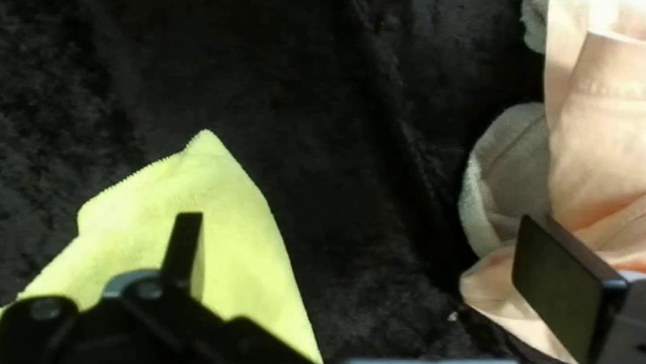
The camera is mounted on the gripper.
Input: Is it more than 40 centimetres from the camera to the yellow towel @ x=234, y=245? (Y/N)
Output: N
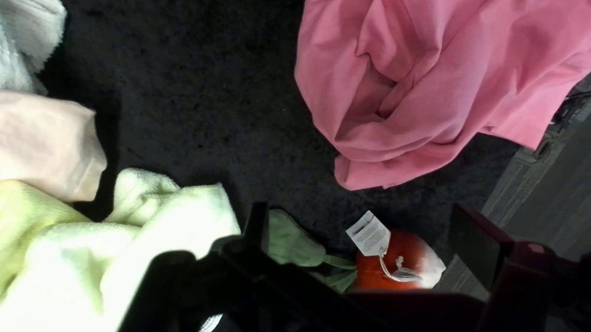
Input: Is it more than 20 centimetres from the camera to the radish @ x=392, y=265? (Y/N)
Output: Y
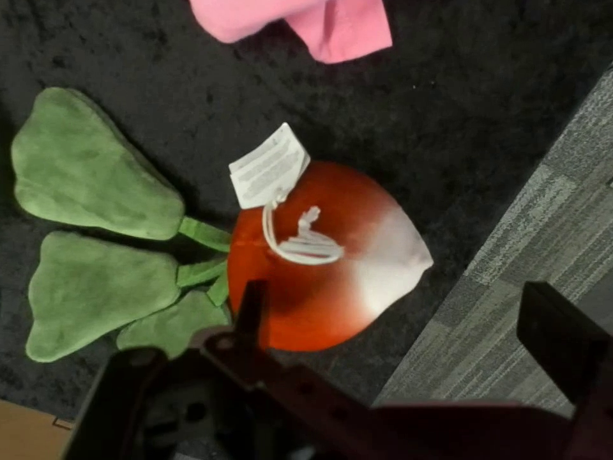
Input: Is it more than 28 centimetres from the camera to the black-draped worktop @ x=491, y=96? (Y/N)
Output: N
